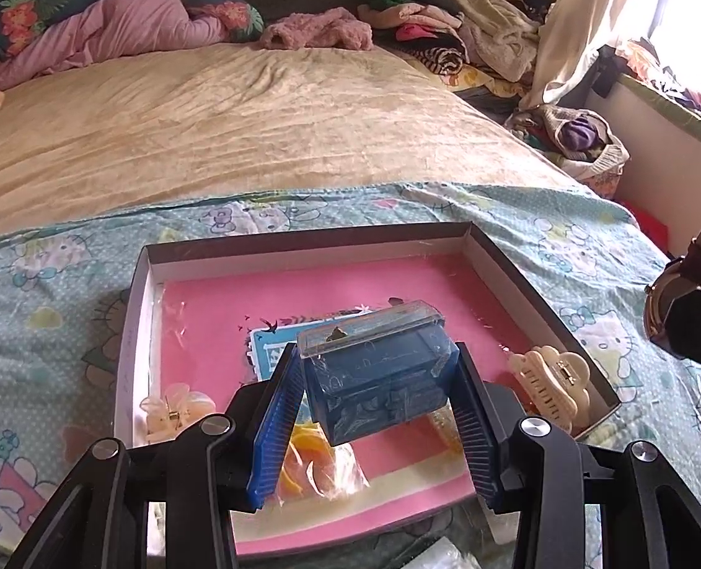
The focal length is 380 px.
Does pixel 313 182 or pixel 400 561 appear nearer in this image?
pixel 400 561

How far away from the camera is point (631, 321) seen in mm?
327

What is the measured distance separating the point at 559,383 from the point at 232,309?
0.238 meters

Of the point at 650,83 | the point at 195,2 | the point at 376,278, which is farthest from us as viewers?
the point at 650,83

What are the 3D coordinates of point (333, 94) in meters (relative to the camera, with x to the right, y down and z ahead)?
(-0.041, -0.406, 0.748)

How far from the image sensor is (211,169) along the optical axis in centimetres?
43.7

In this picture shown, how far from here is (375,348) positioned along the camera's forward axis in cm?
10.2

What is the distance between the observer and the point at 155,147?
0.467m

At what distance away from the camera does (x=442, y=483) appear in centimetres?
19.8

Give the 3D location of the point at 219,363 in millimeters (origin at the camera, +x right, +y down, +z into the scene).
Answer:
(-88, 54, 244)

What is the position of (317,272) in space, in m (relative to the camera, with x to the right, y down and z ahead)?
(-0.028, -0.010, 0.322)

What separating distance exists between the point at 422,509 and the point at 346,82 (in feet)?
2.989

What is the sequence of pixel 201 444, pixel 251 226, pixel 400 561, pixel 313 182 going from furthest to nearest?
1. pixel 313 182
2. pixel 251 226
3. pixel 400 561
4. pixel 201 444

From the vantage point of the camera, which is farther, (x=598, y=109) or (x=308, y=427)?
(x=598, y=109)

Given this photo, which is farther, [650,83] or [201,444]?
[650,83]

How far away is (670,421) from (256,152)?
0.571 meters

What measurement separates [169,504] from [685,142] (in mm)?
1875

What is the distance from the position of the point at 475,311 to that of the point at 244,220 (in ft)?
0.767

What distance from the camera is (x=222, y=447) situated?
73mm

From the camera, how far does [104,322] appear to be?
9.67 inches

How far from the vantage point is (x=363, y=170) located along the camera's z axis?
1.619 ft

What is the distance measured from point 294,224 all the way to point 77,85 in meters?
0.903

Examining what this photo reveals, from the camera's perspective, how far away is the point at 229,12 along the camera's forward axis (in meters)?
1.071
